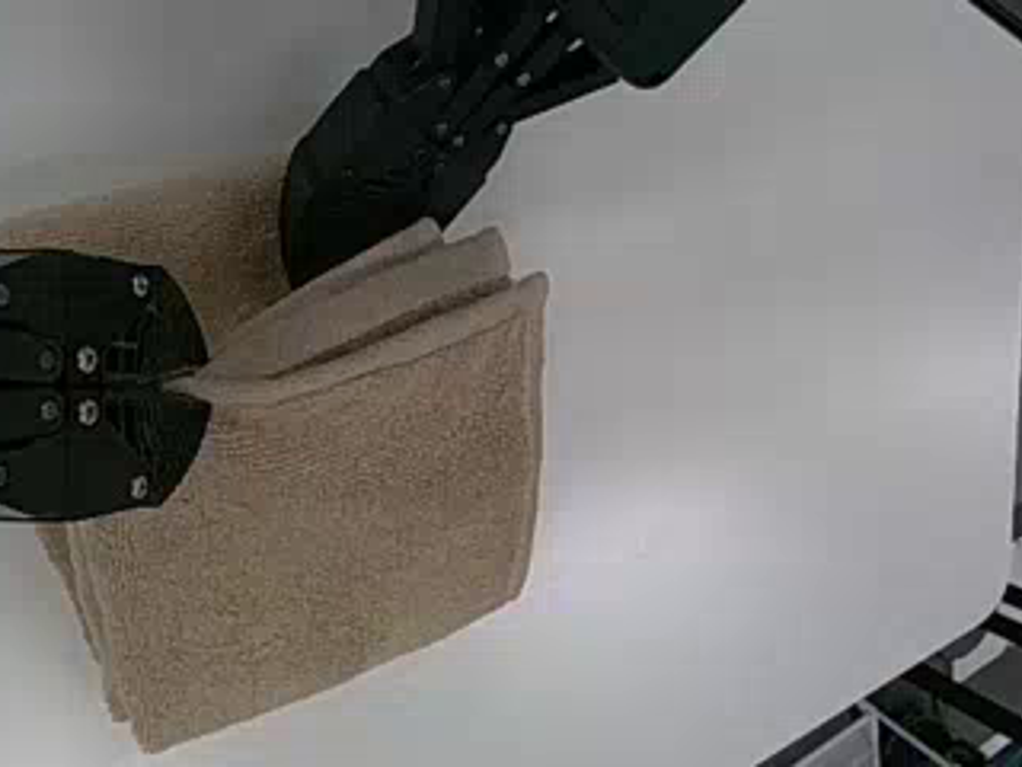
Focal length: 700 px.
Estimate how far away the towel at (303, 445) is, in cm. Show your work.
Physical span ≈ 21.7 cm
Edges: (227, 179), (367, 668)
Apparent span = √((367 - 227)² + (668 - 179)²) = 509 px
Depth = focal length · physical span / apparent span = 700 · 21.7 / 509 = 29.8 cm
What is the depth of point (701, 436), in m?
0.40
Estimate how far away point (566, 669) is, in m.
0.39
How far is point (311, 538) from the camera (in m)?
0.28
